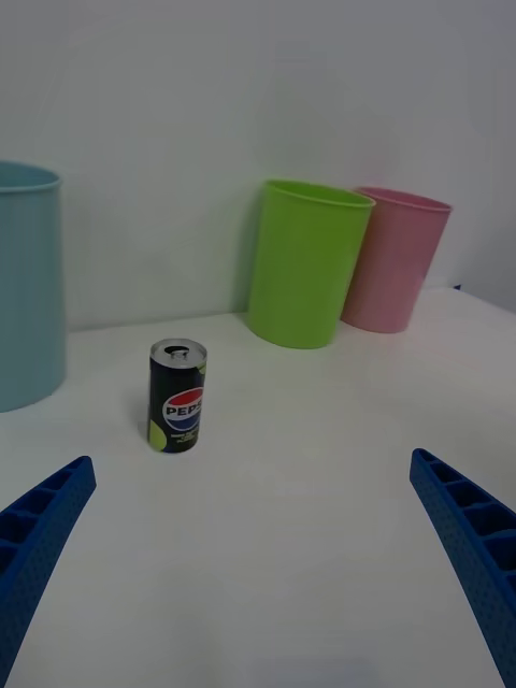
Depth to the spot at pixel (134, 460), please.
40.2cm
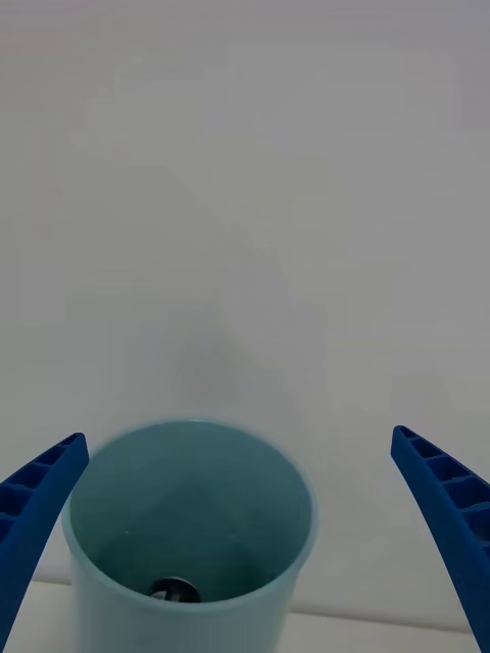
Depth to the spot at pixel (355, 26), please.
27.7cm
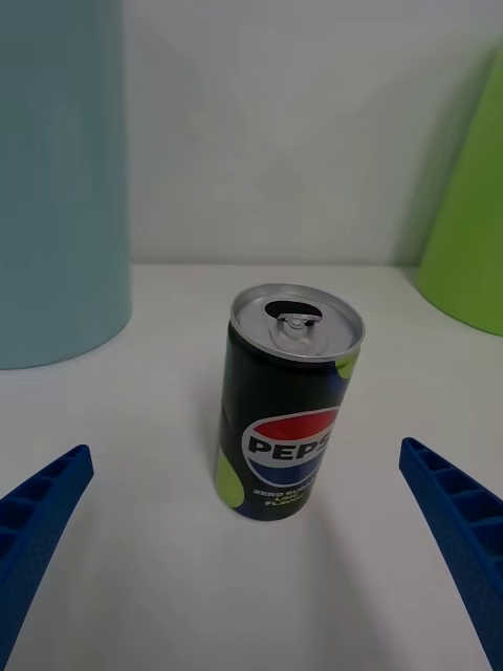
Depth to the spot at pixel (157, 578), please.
17.1cm
